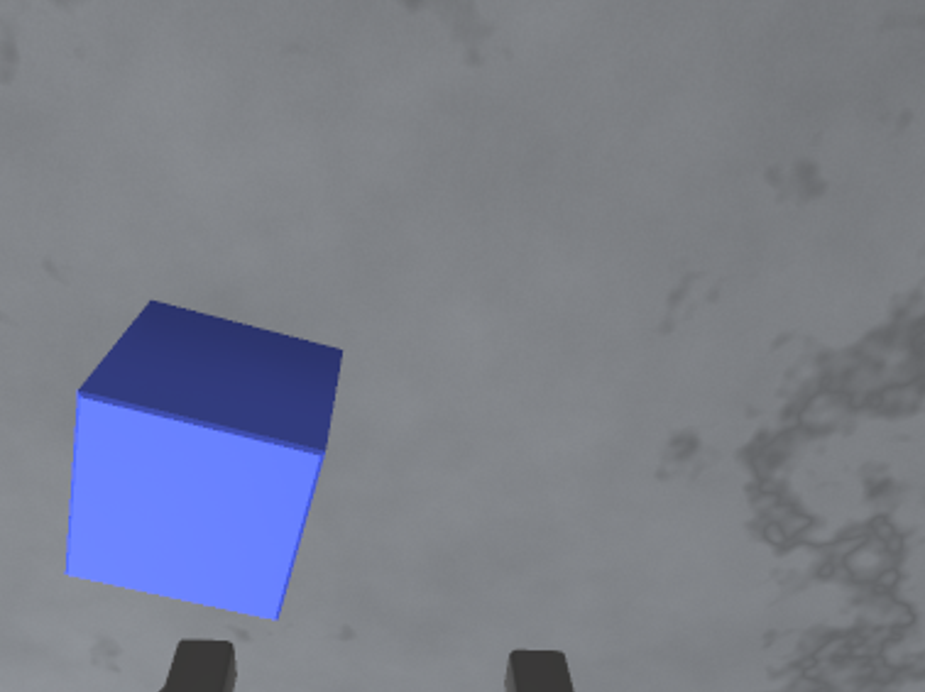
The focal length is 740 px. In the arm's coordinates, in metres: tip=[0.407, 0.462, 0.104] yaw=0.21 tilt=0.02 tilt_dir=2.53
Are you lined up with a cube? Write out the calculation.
Cube: at (199, 458)
Spot straight below the gripper: (389, 313)
Error right in the image ≈ -0.040 m
Error up in the image ≈ -0.013 m
Image right, in the arm's axes = (cos(yaw), sin(yaw)) = (cos(0.21), sin(0.21)) = (0.978, 0.208)
Image up, in the arm's axes = (-sin(yaw), cos(yaw)) = (-0.208, 0.978)
Move = error right × image right + error up × image up = -0.040 × (0.978, 0.208) + (-0.013) × (-0.208, 0.978) = (-0.036, -0.021) m
Goal = tip + move = (0.407, 0.462) + (-0.036, -0.021) = (0.371, 0.441) m
Length of the move = √((-0.036)² + (-0.021)²) = 0.042 m
Lined up (within 0.02 m)? 0.042 ≥ 0.02, so no
